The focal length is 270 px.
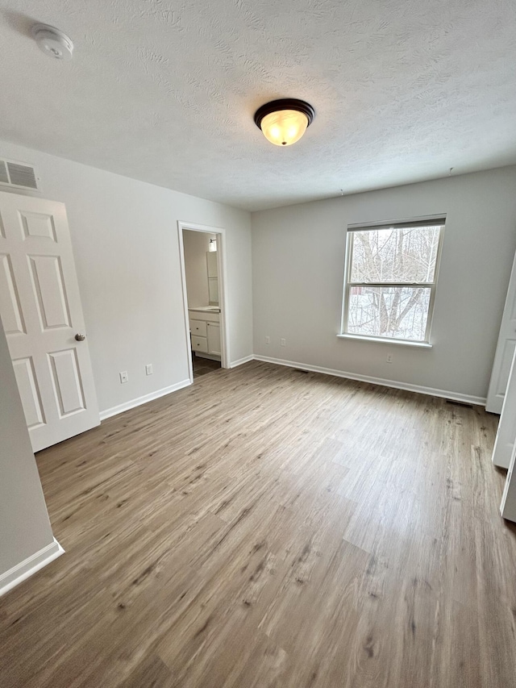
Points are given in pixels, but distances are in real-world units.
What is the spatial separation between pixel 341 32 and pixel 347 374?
11.5 ft

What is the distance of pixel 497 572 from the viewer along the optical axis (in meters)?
1.36

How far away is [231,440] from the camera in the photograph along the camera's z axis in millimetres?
2494

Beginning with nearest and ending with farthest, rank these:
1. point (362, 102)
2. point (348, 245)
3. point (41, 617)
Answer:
point (41, 617), point (362, 102), point (348, 245)

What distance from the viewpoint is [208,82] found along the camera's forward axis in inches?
57.1

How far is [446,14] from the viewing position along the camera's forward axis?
109 cm

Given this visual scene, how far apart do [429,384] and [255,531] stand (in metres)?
2.87

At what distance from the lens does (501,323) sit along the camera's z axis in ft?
9.19

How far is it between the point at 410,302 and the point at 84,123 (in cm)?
360

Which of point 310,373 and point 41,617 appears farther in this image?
point 310,373

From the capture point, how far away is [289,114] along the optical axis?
65.6 inches

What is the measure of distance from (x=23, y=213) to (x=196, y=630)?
2.87m

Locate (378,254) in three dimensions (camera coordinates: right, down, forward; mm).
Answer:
(1577, -1171, 3525)

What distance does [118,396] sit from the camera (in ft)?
9.92

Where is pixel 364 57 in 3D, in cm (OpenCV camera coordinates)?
(51, -138, 130)

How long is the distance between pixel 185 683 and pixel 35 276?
267 centimetres

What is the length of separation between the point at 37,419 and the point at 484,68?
3775mm

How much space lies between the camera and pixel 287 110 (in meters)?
1.65

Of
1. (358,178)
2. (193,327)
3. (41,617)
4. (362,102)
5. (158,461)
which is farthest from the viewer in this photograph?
(193,327)

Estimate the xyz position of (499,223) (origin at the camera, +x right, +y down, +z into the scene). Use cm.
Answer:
(244, -122, 273)

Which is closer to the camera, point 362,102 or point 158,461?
point 362,102

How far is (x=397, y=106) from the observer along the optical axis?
1.69m

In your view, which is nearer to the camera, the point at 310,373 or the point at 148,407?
the point at 148,407
